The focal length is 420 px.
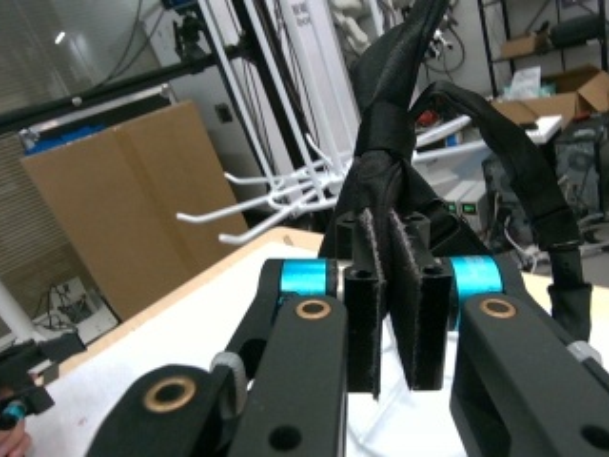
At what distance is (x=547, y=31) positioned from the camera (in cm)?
242.5

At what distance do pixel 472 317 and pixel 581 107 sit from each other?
251.0cm

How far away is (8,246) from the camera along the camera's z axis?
226.8cm

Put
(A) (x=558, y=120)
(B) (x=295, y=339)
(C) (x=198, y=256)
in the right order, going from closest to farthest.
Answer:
1. (B) (x=295, y=339)
2. (A) (x=558, y=120)
3. (C) (x=198, y=256)

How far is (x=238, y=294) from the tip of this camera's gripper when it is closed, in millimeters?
527

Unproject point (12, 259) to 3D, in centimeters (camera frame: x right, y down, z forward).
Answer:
(-152.5, 16.6, 228.2)

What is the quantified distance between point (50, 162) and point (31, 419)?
1461 mm

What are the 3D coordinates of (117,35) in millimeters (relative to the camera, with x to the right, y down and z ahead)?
(-1076, -1116, 2465)

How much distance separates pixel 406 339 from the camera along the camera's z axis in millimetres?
85

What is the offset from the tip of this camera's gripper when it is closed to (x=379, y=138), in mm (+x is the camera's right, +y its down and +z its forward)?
(10, -39, 37)

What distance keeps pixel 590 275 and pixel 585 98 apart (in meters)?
1.182

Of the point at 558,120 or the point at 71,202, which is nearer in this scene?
the point at 558,120

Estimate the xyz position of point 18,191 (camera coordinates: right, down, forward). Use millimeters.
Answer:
(-1490, -194, 2271)

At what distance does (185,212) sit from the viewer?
2079 mm

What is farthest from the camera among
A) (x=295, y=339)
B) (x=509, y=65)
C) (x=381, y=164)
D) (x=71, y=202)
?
(x=509, y=65)

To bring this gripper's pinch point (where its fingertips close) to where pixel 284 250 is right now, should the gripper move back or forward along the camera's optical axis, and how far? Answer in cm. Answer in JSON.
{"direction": "forward", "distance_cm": 58.9}

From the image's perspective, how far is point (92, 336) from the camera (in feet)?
6.493

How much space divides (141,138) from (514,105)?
1927 millimetres

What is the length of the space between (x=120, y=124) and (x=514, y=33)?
267.7 cm

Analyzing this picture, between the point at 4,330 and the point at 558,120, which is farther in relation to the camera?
the point at 4,330

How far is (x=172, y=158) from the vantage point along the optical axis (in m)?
2.013

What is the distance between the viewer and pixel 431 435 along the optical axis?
30.4cm

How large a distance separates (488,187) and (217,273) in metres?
1.200

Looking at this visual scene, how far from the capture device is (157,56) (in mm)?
2281

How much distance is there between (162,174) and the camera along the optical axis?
1.991 m

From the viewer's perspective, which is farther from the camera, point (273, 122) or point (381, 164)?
point (273, 122)

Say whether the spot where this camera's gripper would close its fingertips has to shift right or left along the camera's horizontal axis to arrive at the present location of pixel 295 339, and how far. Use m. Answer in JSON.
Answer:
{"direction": "left", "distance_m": 0.019}
